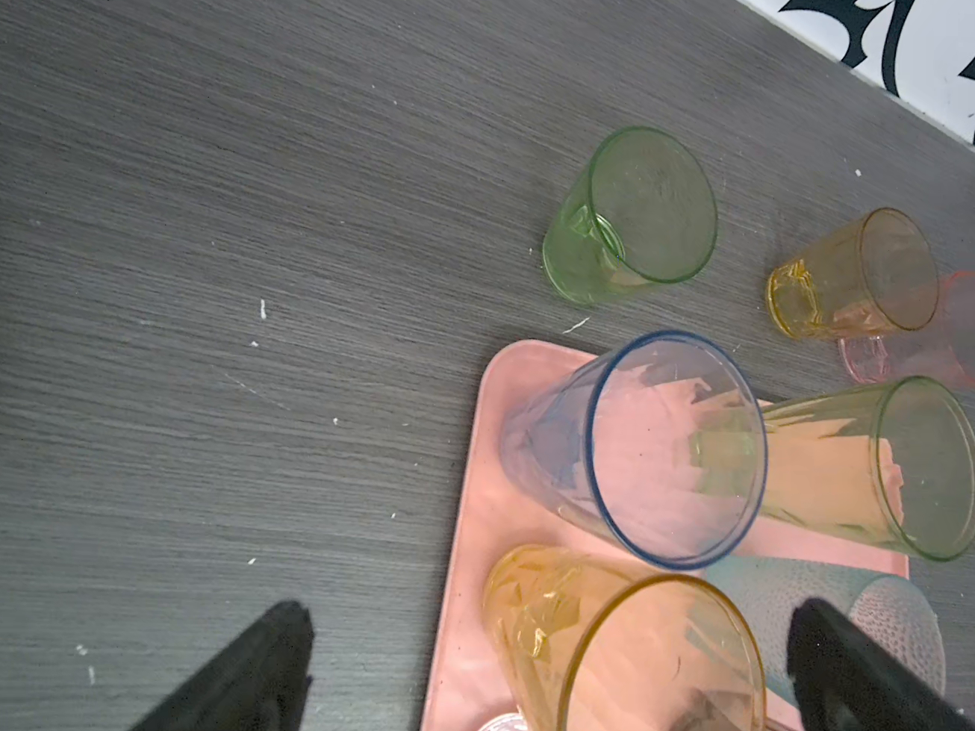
From the tips of the fingers, how far is it to the pink tray seen at column 500, row 519, in mm? 210
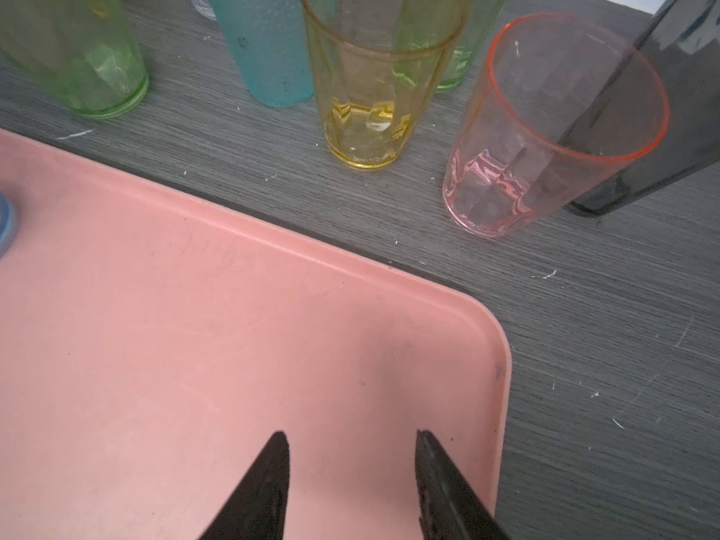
From the tips of the fingers, how far is it to the yellow faceted tumbler seen at column 374, row 113, in mm? 154
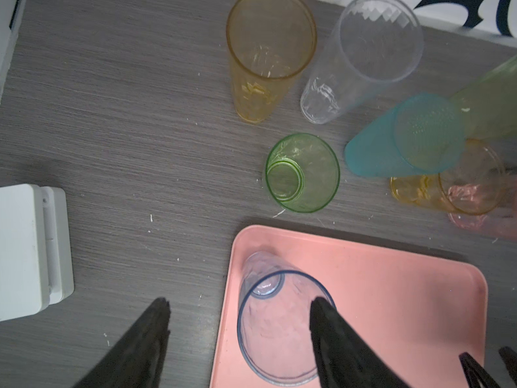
From the tips of the fingers, how far is it to the tray seen at column 411, row 300, in mm? 365
